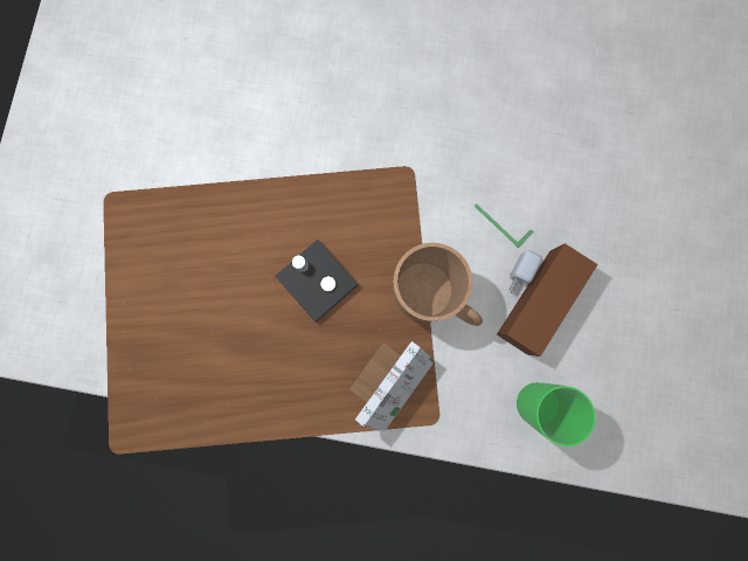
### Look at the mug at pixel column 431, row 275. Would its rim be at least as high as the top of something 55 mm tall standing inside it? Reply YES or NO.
YES

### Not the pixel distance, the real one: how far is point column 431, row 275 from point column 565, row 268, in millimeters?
167

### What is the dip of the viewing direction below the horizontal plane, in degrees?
83

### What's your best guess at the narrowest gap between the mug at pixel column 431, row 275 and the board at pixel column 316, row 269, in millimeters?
46

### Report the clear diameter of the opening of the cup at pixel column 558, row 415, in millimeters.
62

